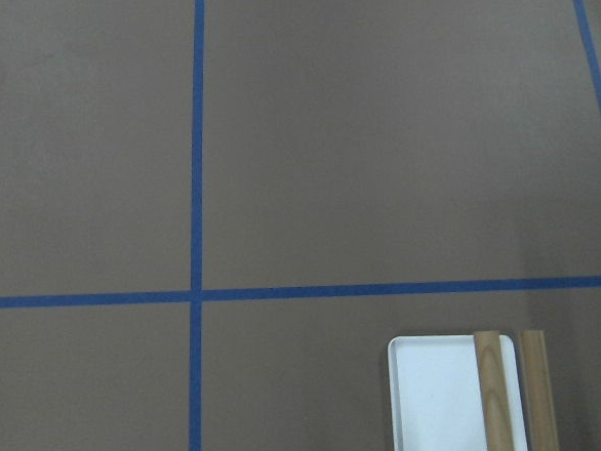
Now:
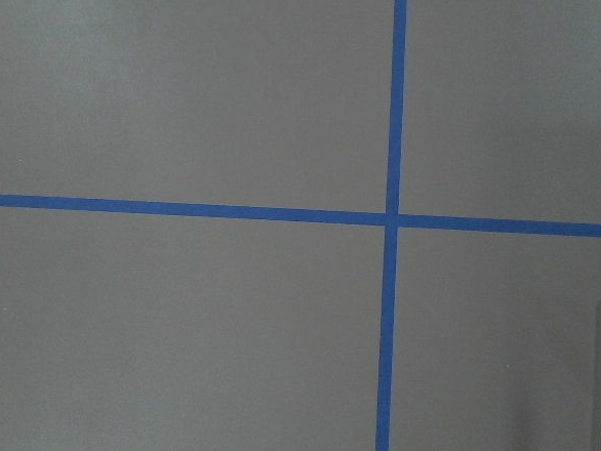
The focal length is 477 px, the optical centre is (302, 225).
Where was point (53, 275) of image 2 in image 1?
out of view
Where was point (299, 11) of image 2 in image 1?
[111, 124]
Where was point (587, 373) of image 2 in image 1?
[377, 418]
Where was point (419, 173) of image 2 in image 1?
[219, 252]
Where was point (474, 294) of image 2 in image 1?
[272, 356]
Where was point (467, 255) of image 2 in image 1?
[264, 321]
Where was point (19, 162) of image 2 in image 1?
out of view
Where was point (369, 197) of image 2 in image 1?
[174, 277]
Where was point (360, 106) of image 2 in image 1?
[165, 199]
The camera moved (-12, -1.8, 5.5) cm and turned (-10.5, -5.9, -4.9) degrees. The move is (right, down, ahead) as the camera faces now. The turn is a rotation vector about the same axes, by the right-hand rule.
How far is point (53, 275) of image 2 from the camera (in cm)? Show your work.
Same point in image 1: out of view, so can't triangulate
Depth: about 38.3 cm
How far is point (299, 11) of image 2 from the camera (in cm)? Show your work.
Same point in image 1: (111, 124)
Lens distortion: small
With the camera's turn undone = (111, 124) rotated by (10.5, 5.9, 4.9) degrees = (170, 19)
Shift in x = 170 - 299 = -129 px
Pixels from centre = 170 - 302 = -132 px
Depth = (focal length * move right - pixels from centre * move ahead) / shift = (477 * (-12) - (-132) * 5.5) / (-129) = (-5724 - (-726)) / (-129) = -4998 / (-129) = 38.7 cm
